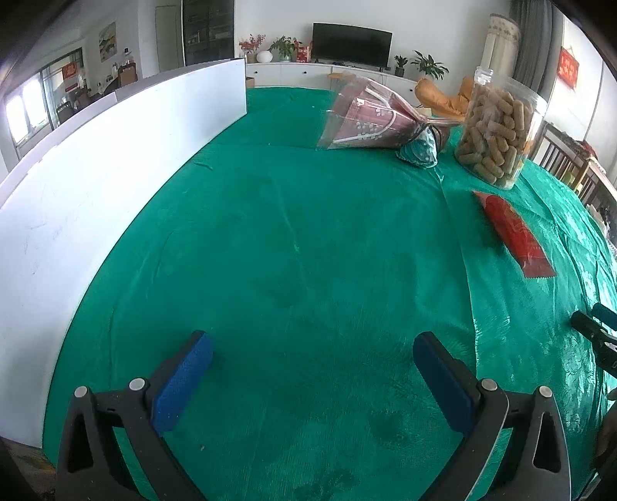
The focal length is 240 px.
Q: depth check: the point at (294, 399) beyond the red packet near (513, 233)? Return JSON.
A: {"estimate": false}
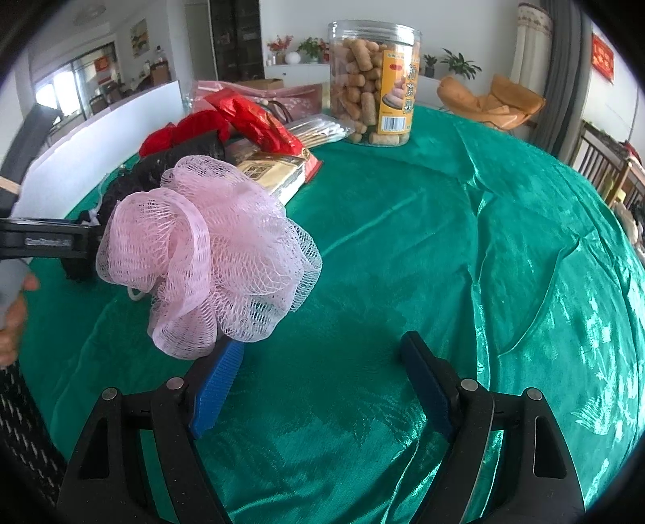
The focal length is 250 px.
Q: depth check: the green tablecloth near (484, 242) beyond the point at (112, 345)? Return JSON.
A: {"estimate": true}
